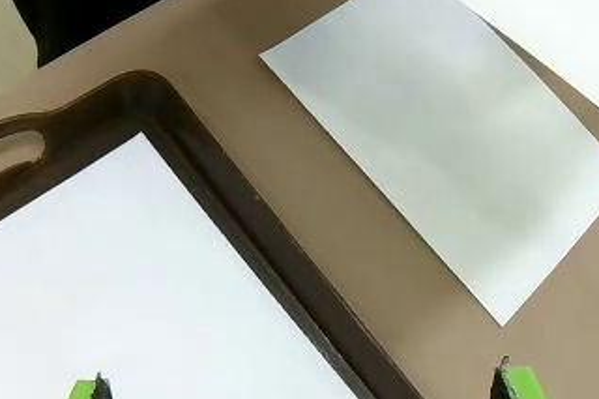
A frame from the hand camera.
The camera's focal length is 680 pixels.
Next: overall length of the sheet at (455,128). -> Around 29.3 centimeters
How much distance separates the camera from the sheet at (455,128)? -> Around 56.9 centimeters
